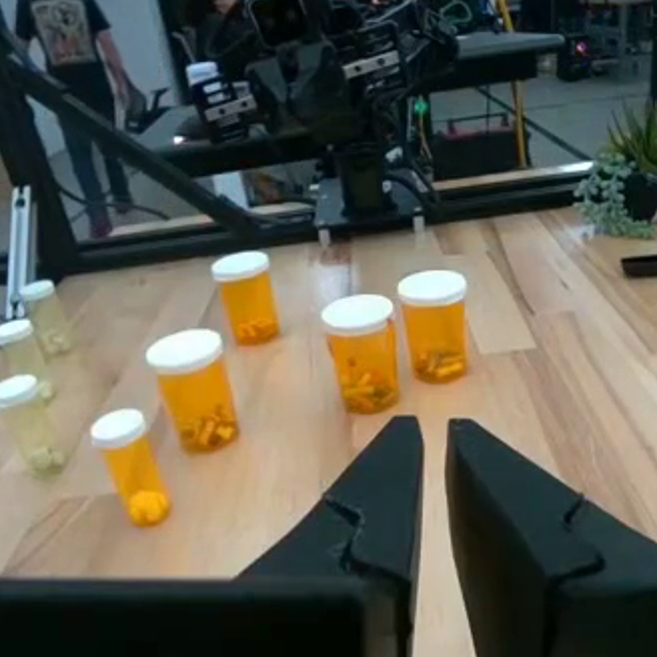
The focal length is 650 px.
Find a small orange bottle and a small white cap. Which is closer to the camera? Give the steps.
Small orange bottle: at (117, 433), depth: about 32.5 cm
Small white cap: at (185, 353), depth: about 38.5 cm
Compare the depths: 32.5 < 38.5
Answer: small orange bottle
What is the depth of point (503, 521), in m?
0.075
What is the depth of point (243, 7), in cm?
54.0
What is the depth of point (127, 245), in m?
0.788
